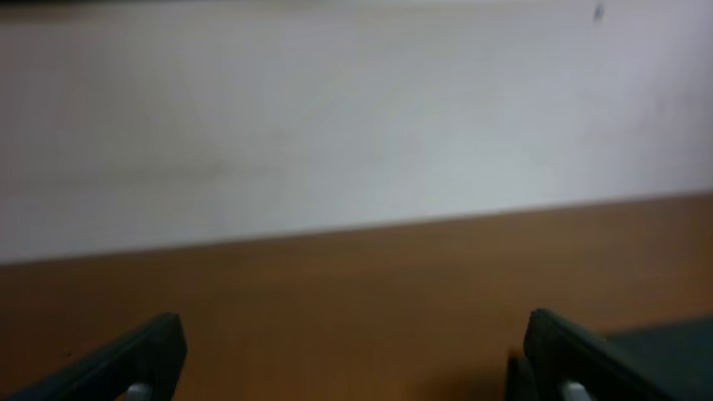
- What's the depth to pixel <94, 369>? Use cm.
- 6.4 centimetres
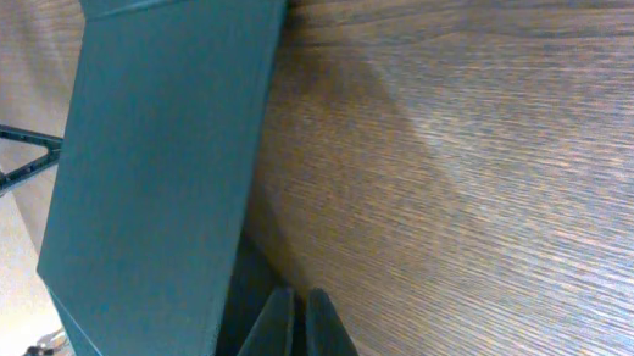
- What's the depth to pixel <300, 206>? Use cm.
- 18.2 centimetres
